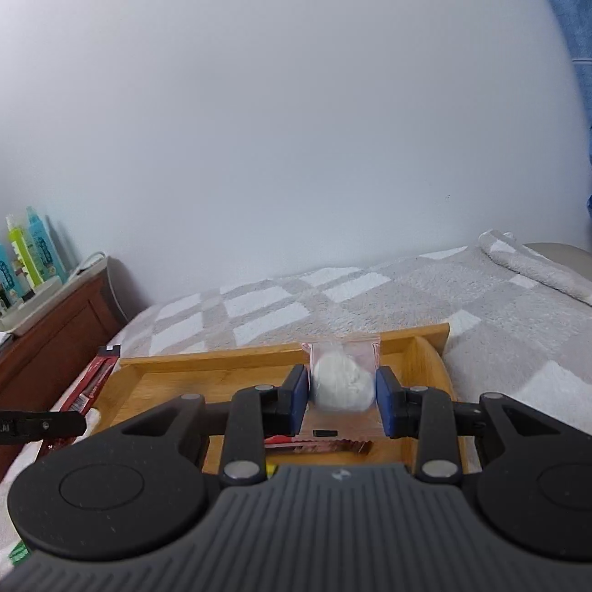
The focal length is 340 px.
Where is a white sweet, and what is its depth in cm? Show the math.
Position in the image: (344, 387)
Edge pixels: (343, 352), (343, 410)
Apparent size = 410 - 352 = 58 px
True size ≈ 2.4 cm
Depth = focal length · true size / apparent size = 340 · 2.4 / 58 = 14.1 cm
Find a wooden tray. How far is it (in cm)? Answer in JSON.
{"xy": [145, 383], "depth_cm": 33.3}
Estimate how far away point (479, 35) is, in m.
0.37
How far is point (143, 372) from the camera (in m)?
0.35
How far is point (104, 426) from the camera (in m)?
0.27
